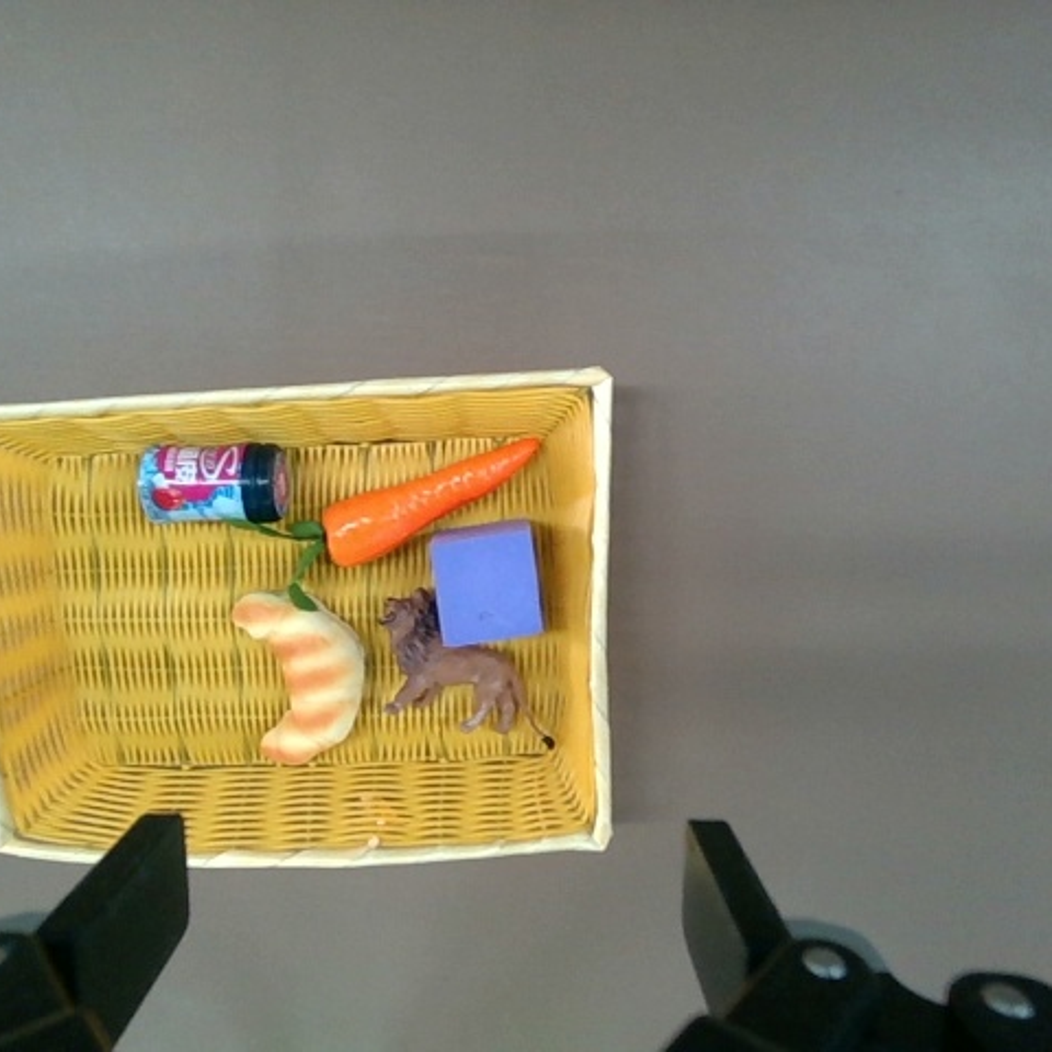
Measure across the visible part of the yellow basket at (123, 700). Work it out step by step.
Actual size ≈ 29.0 cm
Edges: (265, 390), (294, 865)
Size in pixels = √((294 - 265)² + (865 - 390)²) = 476 px
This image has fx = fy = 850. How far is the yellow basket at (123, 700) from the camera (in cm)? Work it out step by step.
Depth = focal length × actual size / size in pixels = 850 × 29.0 / 476 = 51.8 cm
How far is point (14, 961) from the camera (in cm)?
10.5
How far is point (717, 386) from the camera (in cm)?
53.2
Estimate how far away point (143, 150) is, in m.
0.511
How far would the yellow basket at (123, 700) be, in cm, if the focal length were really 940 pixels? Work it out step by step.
Depth = focal length × actual size / size in pixels = 940 × 29.0 / 476 = 57.3 cm
